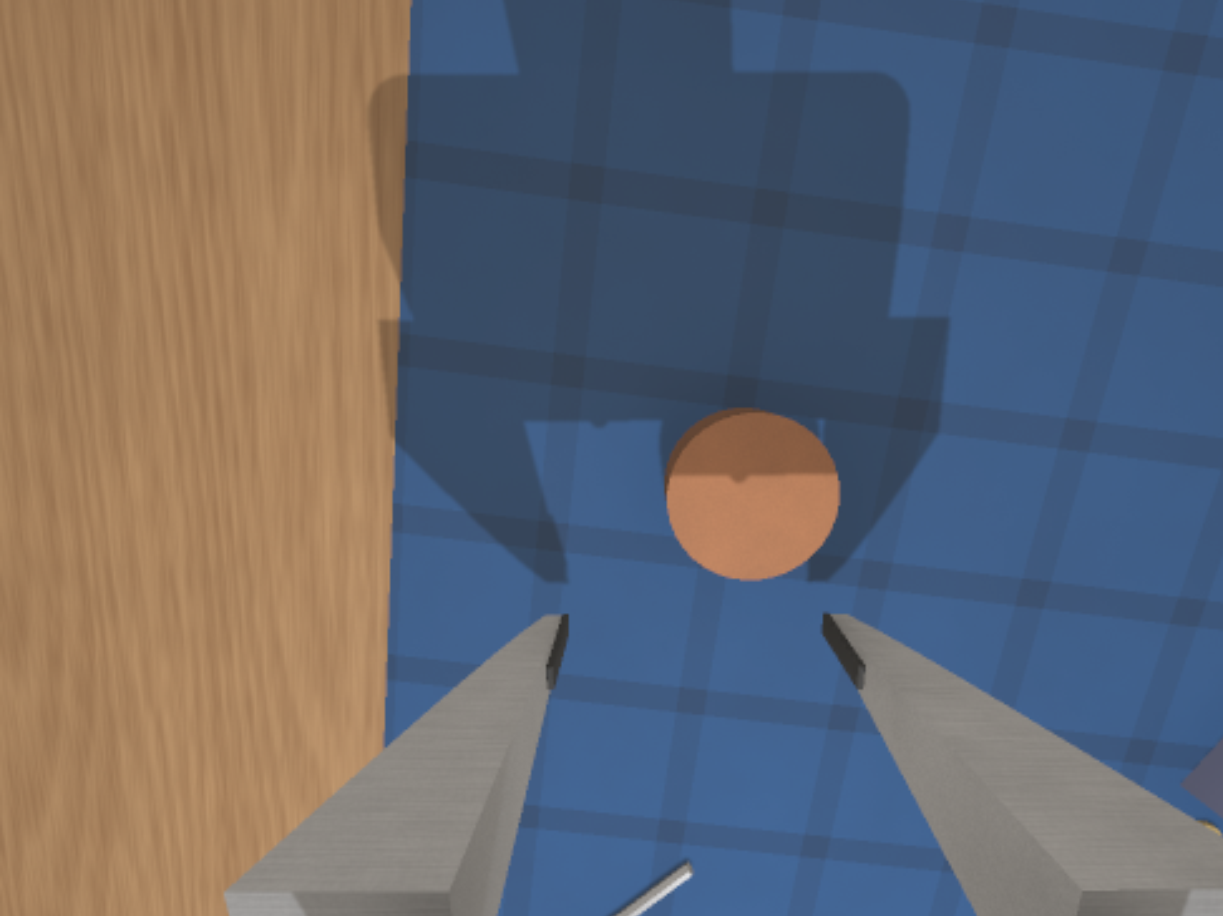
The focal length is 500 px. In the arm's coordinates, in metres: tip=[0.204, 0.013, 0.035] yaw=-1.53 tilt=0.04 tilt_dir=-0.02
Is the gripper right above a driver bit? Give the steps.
Driver bit: at (645, 902)
Spot straight below the gripper: (690, 600)
Offset right in the picture: about -0.017 m
Offset up in the picture: about -0.127 m
Picture right, in the arm's axes = (cos(yaw), sin(yaw)) = (cos(-1.53), sin(-1.53)) = (0.041, -0.999)
Picture up, in the arm's axes = (-sin(yaw), cos(yaw)) = (0.999, 0.041)
Move = offset right * picture right + offset up * picture up = -0.017 * (0.041, -0.999) + (-0.127) * (0.999, 0.041) = (-0.128, 0.012) m
Goal = tip + move = (0.204, 0.013) + (-0.128, 0.012) = (0.076, 0.025) m
Distance to move = sqrt((-0.128)^2 + 0.012^2) = 0.129 m
Lined up (within 0.02 m)? 0.129 >= 0.02, so no
